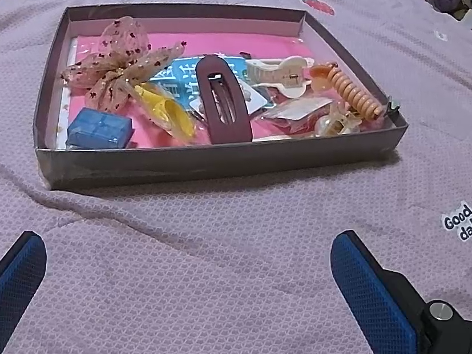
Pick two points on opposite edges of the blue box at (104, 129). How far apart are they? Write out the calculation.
Actual span ≈ 4.9 cm
Opposite edges: (68, 127), (134, 131)
Apparent span = √((134 − 68)² + (131 − 127)²) = 66 px
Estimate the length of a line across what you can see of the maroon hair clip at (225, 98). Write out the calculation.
Actual span ≈ 3.5 cm
Opposite edges: (201, 103), (243, 95)
Apparent span = √((243 − 201)² + (103 − 95)²) = 43 px
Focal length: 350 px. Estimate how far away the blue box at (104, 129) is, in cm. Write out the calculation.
Distance = focal length × actual span / apparent span = 350 × 4.9 / 66 = 26.0 cm
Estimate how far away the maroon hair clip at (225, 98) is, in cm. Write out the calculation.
Distance = focal length × actual span / apparent span = 350 × 3.5 / 43 = 28.5 cm
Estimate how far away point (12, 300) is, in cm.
8.1
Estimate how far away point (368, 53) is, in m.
0.432
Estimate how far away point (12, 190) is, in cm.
22.8
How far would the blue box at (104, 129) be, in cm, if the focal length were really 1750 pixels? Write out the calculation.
Distance = focal length × actual span / apparent span = 1750 × 4.9 / 66 = 129.9 cm
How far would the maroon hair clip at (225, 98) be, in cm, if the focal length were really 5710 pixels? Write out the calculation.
Distance = focal length × actual span / apparent span = 5710 × 3.5 / 43 = 464.8 cm
